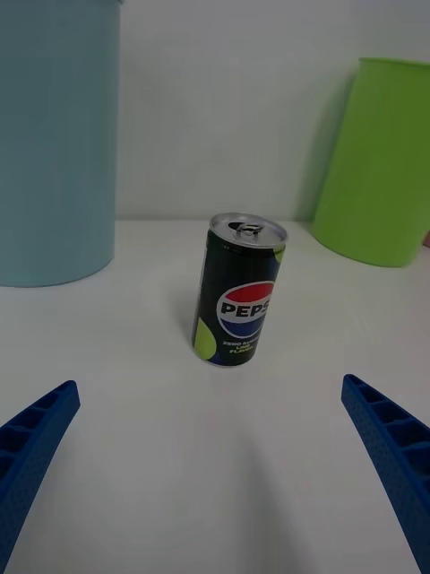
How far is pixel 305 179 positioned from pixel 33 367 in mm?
444

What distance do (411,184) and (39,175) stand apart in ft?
1.284

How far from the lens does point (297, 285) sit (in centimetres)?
39.4

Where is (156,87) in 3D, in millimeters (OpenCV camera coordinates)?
(-66, -232, 403)

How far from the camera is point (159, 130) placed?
16.95 inches

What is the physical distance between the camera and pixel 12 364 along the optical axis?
24.0cm

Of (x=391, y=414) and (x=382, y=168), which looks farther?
(x=382, y=168)

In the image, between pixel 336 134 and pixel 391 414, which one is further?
pixel 336 134

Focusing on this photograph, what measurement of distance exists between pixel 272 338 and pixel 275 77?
33.1cm

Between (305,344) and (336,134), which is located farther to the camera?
(336,134)

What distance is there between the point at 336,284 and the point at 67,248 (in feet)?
0.950

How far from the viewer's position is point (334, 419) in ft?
0.771

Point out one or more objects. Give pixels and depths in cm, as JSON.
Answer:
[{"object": "small dark aluminum can", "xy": [237, 288], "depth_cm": 22.5}, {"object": "lime green bin", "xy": [375, 160], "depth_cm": 41.1}, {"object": "light blue bin", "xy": [54, 144], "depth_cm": 26.3}]

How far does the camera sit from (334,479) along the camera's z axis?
0.197m

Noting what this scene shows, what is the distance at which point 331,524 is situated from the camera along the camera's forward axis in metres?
0.176

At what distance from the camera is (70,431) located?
20.1cm

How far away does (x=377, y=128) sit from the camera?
1.305 ft

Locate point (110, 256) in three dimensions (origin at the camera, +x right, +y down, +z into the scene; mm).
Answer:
(-109, -34, 373)
